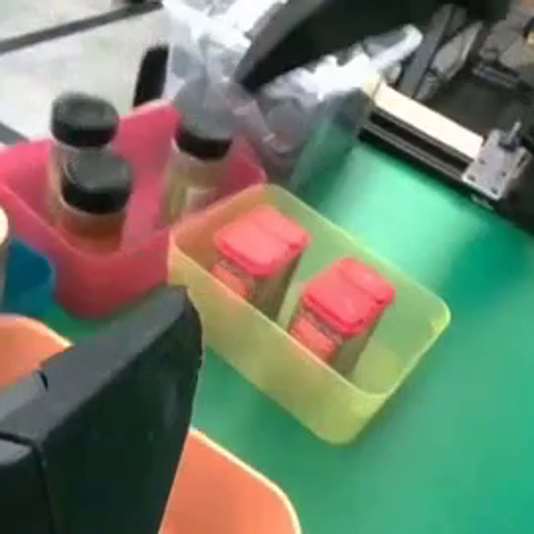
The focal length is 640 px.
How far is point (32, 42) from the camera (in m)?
2.316
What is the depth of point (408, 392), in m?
0.494
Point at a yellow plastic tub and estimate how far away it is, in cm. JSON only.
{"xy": [335, 402], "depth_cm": 41.0}
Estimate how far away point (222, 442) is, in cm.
40.7
